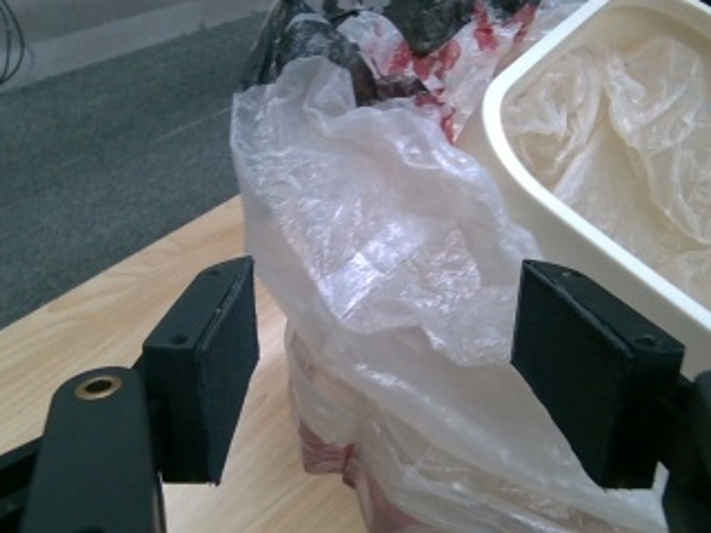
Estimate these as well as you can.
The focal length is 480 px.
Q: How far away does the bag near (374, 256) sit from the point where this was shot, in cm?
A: 13.6 cm
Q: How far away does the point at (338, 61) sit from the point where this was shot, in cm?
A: 16.3 cm
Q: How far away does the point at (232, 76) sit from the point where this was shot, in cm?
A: 158.0 cm
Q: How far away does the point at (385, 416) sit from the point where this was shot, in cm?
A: 17.0 cm
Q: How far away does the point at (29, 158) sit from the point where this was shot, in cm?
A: 125.3 cm
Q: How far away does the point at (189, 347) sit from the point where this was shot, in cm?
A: 6.9 cm
